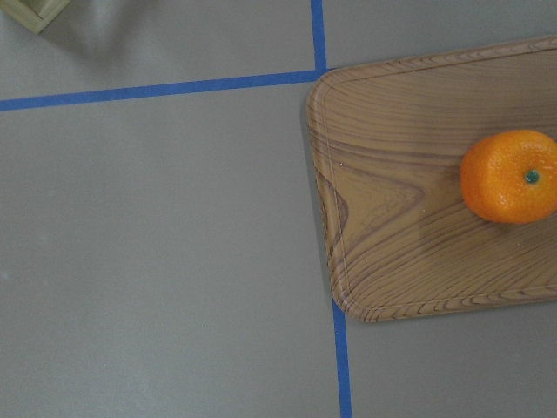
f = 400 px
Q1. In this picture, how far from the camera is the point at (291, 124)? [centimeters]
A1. Roughly 35.8 centimeters

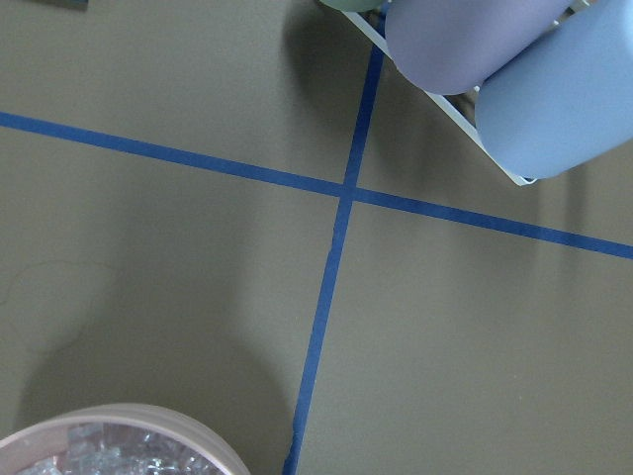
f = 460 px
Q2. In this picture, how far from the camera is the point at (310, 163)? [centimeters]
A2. Roughly 34.4 centimeters

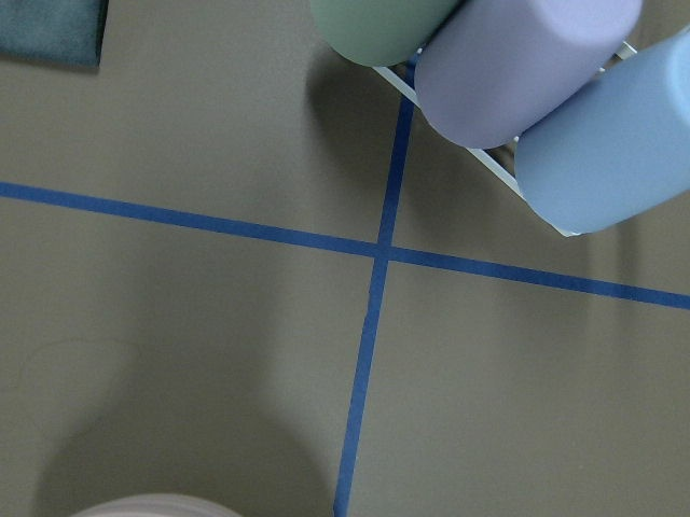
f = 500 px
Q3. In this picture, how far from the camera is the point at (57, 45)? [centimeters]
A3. Roughly 33.6 centimeters

